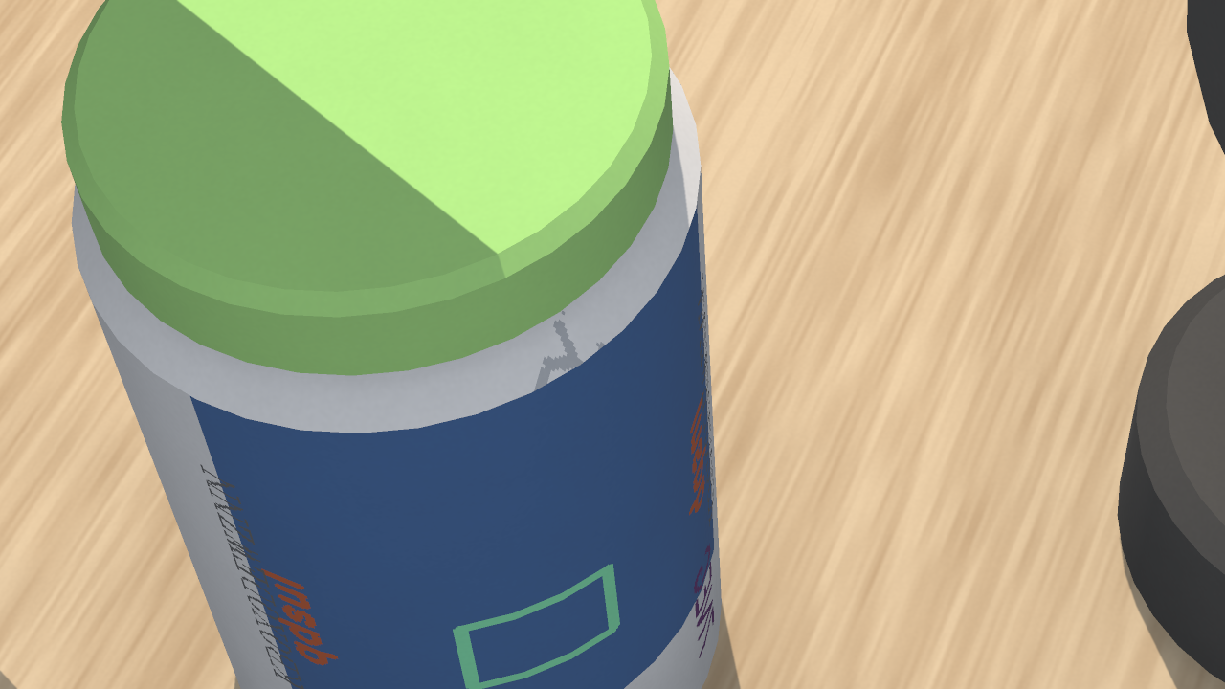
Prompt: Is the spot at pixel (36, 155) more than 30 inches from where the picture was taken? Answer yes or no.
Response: No

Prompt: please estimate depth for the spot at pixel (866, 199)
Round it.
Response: 17 inches

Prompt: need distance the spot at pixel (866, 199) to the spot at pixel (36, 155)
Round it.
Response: 6 inches

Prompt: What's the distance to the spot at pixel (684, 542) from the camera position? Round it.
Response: 13 inches

